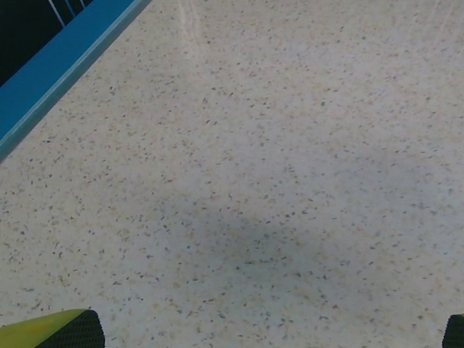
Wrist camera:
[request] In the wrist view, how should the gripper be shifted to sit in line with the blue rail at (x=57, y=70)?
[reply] 21.1 cm to the left, 2.7 cm up
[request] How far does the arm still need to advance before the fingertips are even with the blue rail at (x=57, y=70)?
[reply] Approx. 29.2 cm
